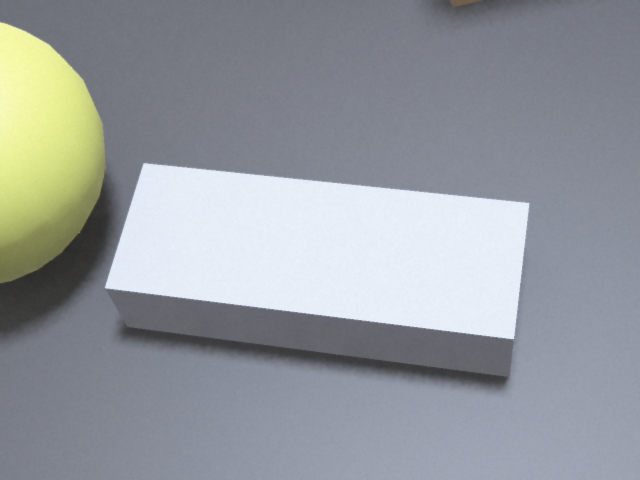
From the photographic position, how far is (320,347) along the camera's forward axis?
0.307 m

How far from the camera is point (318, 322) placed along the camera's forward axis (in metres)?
0.293

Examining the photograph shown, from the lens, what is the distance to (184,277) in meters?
0.298

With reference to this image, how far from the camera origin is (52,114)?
291 millimetres

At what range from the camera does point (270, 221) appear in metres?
0.304

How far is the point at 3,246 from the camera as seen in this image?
291 millimetres

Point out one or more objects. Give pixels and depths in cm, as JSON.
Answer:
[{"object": "block", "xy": [323, 267], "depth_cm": 29.6}]

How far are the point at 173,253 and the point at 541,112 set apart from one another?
122 millimetres

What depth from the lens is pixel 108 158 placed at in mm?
350

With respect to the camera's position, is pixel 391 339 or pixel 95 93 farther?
pixel 95 93

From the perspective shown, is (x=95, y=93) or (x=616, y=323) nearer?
(x=616, y=323)

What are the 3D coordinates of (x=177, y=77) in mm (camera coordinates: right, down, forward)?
(-46, -53, 364)

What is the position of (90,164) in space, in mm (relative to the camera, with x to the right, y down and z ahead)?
(-62, -20, 303)

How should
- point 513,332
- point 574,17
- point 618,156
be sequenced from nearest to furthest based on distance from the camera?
1. point 513,332
2. point 618,156
3. point 574,17

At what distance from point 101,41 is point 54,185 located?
0.098m

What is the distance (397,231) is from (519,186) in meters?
0.051

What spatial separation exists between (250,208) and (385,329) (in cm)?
5.1

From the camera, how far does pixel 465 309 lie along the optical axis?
285 millimetres
